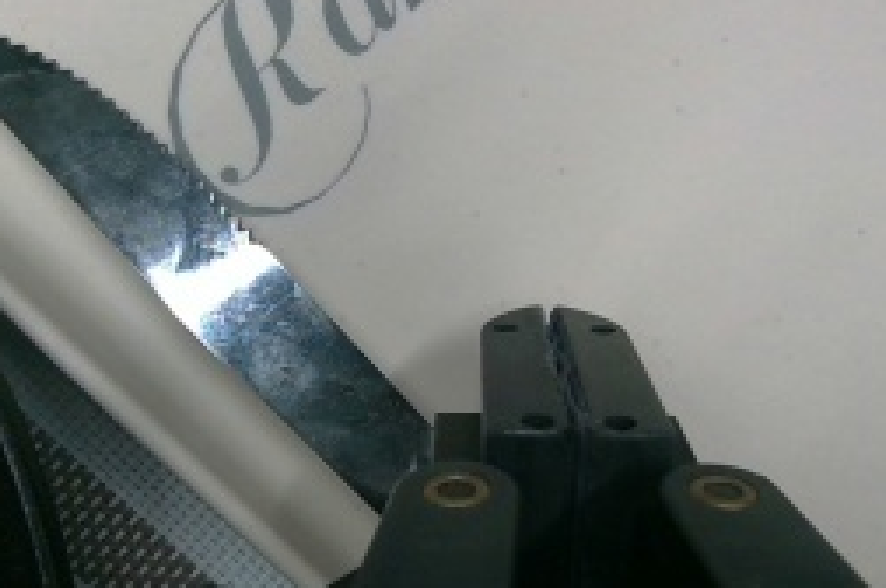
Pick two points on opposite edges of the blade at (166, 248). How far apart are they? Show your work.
Real size: about 1.4 cm
Edges: (140, 273), (215, 203)
Size in the image = sqrt((215 - 140)^2 + (273 - 203)^2) = 103 px
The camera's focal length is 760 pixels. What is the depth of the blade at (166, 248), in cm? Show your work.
Depth = focal length * real size / size in the image = 760 * 1.4 / 103 = 10.3 cm
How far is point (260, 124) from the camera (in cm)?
11.1
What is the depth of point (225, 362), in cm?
10.6
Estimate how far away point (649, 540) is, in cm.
7.9
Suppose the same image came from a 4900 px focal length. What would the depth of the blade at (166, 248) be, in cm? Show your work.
Depth = focal length * real size / size in the image = 4900 * 1.4 / 103 = 66.6 cm
